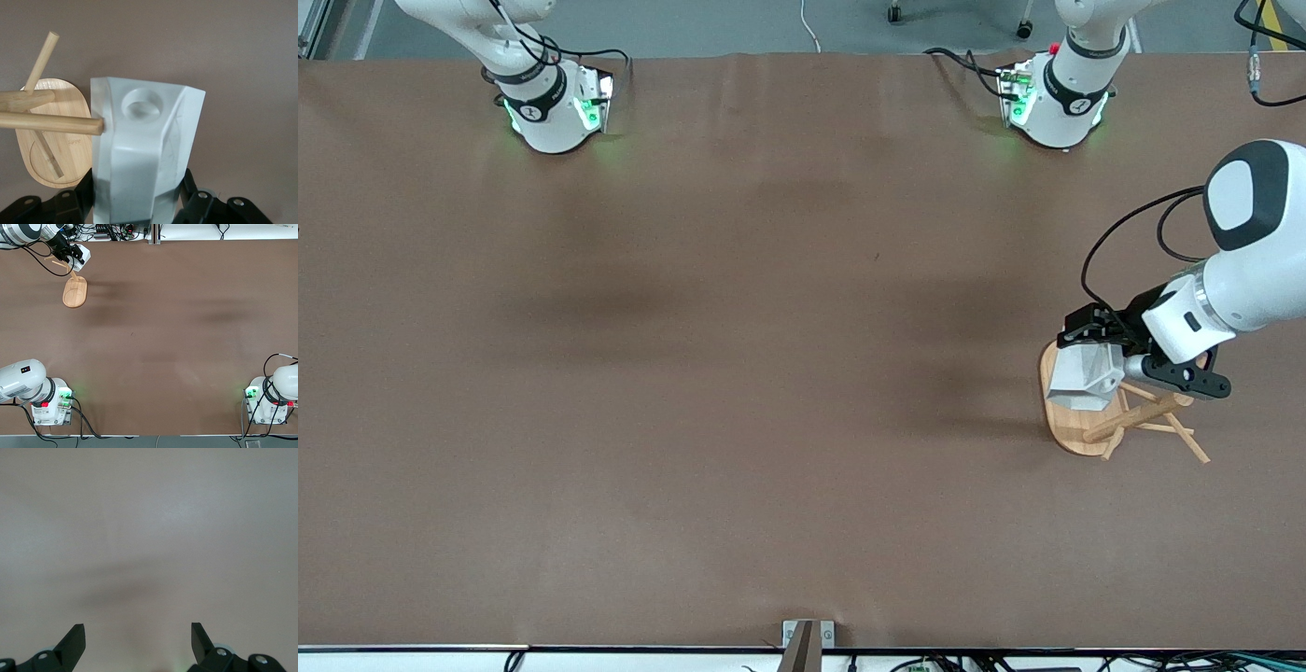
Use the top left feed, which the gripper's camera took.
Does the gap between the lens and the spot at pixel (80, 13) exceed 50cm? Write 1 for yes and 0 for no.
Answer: 0
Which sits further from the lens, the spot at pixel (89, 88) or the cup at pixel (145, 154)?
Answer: spot at pixel (89, 88)
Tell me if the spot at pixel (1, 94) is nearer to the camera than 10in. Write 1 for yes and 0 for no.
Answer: 1
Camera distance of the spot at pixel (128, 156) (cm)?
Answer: 9.2
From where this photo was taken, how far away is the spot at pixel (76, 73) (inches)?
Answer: 13.9
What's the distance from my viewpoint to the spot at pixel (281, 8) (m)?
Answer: 0.485
